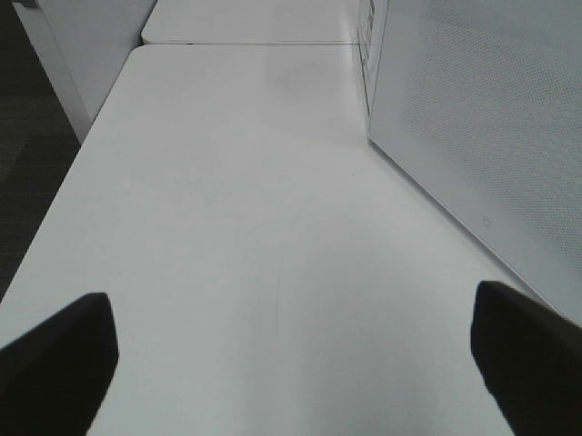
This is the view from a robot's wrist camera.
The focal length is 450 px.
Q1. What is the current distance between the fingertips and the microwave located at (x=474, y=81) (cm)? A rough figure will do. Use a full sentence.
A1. Distance from the claw tips to the microwave is estimated at 32 cm.

